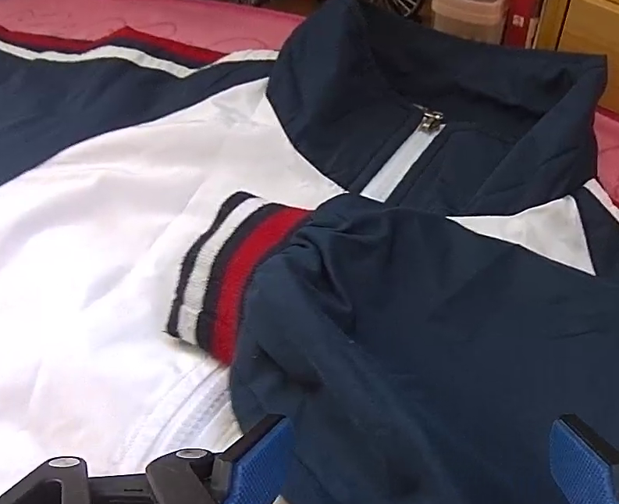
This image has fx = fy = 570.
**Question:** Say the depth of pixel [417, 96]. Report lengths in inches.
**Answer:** 13.1 in, roughly.

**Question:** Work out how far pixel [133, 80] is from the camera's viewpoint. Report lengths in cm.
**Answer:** It's about 36.1 cm away.

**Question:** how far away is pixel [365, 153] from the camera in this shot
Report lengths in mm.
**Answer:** I'd say 305 mm.

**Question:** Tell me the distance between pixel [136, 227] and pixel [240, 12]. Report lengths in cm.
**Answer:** Estimated: 23.2 cm.

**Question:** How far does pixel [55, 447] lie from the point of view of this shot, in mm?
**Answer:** It's 210 mm away.

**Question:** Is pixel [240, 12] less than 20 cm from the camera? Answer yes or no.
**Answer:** No

